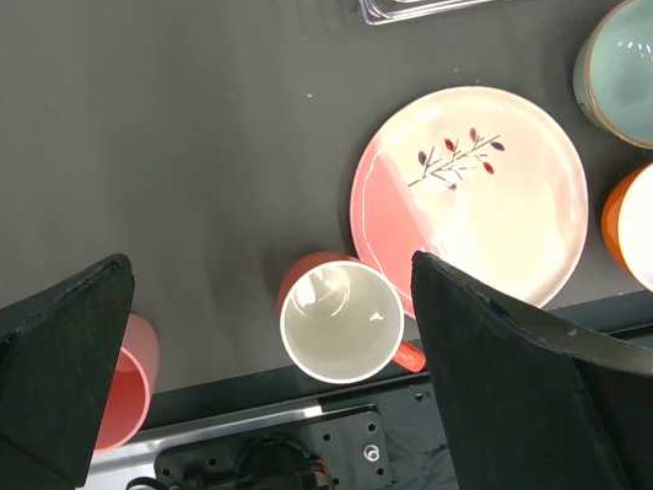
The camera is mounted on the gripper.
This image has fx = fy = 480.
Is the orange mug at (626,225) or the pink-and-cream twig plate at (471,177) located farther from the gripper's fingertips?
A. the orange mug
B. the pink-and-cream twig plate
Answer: A
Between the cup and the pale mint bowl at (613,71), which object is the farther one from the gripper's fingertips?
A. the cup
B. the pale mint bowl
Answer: B
